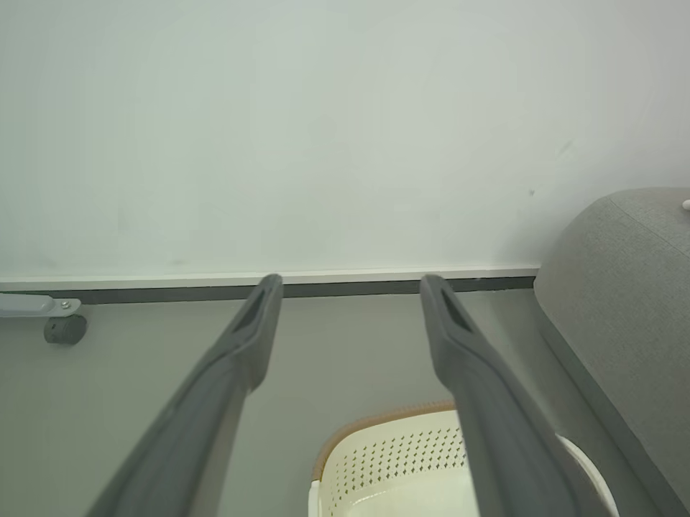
Between point (67, 295) and point (32, 105), the more distant from the lens is point (67, 295).
In camera coordinates, point (192, 68) has a depth of 19.3 inches.
In camera coordinates, point (517, 415) has a depth of 2.7 inches.
Point (463, 226) appears at a camera distance of 27.3 inches.
The distance between the lens and point (202, 69) is 19.4 inches.
Measured in 3D, the distance from point (32, 105) to point (192, 68) is 9.4 inches.
